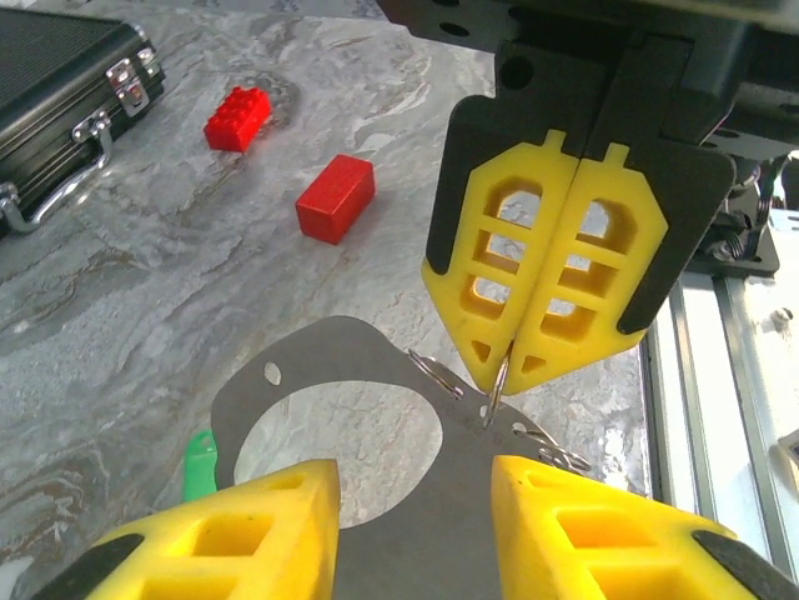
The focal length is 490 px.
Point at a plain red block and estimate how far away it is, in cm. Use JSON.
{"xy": [335, 196], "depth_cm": 33.2}
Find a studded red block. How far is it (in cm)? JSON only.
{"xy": [237, 119], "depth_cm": 40.6}
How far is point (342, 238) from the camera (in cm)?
34.8
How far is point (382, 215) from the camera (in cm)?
36.0
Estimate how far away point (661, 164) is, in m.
0.086
